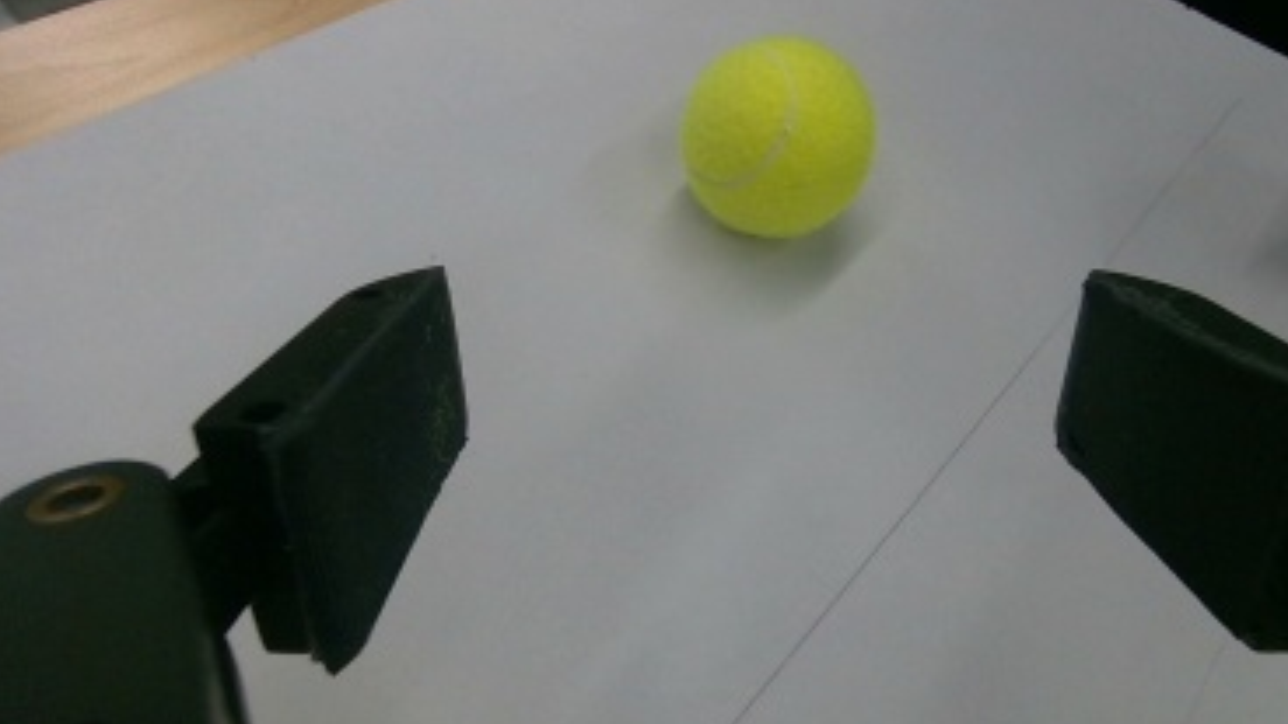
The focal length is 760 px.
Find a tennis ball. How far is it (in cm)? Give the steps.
Pixel: (778, 117)
Edge pixels: (778, 36), (778, 236)
Apparent size = 236 − 36 = 200 px
Physical size ≈ 6.2 cm
Depth = focal length × physical size / apparent size = 760 × 6.2 / 200 = 23.6 cm
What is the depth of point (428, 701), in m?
0.183
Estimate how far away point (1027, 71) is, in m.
0.364
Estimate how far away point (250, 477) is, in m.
0.068
